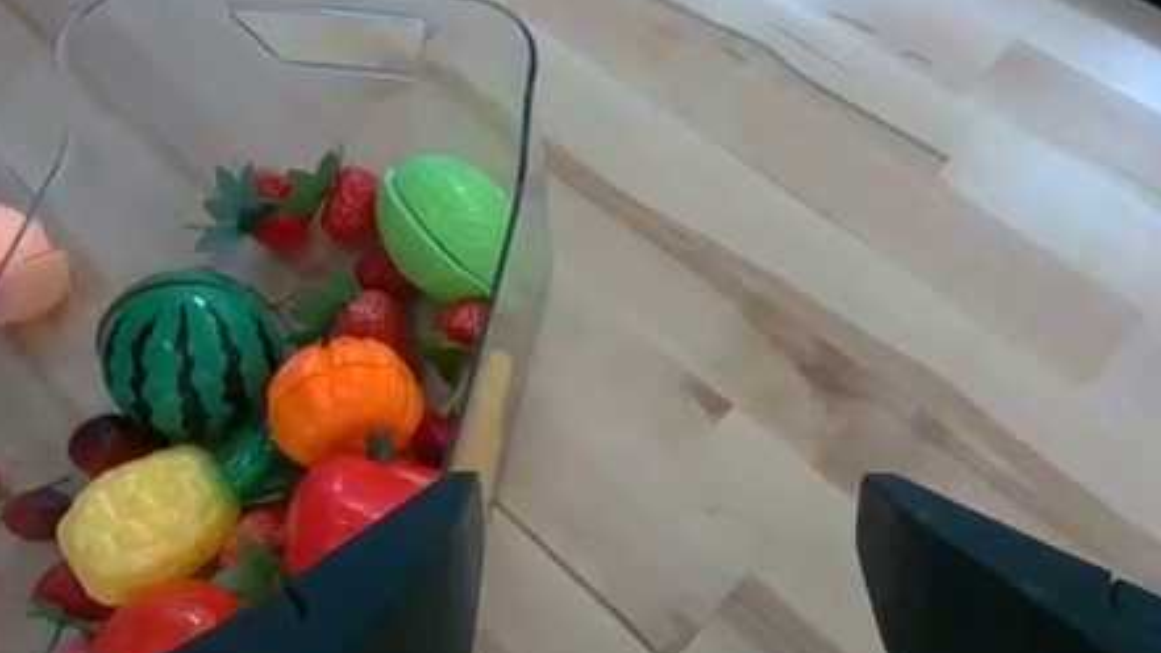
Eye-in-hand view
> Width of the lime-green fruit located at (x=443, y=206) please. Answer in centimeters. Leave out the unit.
4.8
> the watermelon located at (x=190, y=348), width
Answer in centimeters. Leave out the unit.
6.0
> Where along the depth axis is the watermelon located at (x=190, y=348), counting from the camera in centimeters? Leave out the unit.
29.0
